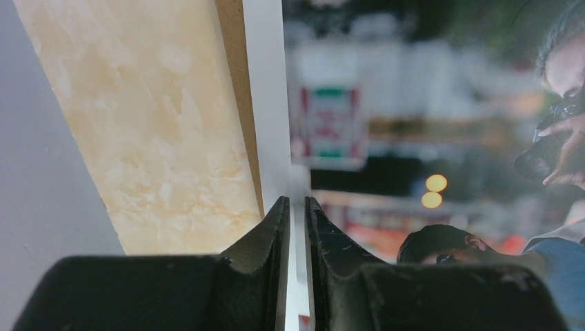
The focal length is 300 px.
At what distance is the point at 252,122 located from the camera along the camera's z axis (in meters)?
0.145

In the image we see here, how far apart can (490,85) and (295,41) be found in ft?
0.247

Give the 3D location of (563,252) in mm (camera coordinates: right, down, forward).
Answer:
(115, 38, 127)

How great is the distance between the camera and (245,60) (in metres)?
0.131

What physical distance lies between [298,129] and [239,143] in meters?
0.035

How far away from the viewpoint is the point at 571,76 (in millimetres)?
102

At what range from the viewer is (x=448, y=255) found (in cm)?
14.2

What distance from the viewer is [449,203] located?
0.131 metres

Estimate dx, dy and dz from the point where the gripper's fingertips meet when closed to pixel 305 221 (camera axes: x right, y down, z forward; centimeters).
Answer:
(0.4, 1.0, 0.5)

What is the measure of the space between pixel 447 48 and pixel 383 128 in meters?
0.037

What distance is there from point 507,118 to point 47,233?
0.297m

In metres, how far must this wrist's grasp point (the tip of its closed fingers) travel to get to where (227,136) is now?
0.050

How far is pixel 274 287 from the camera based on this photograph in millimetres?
79

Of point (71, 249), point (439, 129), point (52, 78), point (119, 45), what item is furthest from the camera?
point (71, 249)

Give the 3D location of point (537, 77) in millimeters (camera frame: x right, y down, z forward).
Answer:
(85, -31, 104)

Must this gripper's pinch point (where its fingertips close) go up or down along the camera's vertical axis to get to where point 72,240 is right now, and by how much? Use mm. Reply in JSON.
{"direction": "down", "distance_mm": 42}

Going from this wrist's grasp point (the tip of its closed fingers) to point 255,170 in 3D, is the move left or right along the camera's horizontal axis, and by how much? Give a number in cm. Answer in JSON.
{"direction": "left", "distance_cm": 2.2}

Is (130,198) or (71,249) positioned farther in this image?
(71,249)

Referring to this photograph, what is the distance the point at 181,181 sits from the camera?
0.573ft

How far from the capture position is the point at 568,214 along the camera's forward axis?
12.0cm

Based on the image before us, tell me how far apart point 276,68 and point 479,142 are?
0.087 meters

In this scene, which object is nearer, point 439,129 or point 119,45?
point 439,129

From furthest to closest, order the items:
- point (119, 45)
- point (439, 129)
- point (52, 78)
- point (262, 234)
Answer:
point (52, 78), point (119, 45), point (439, 129), point (262, 234)

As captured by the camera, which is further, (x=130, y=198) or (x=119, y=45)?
(x=130, y=198)

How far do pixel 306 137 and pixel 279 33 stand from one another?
45 mm

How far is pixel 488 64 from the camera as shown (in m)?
0.106

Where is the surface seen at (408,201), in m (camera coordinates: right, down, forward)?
(0.051, 0.016, 0.136)
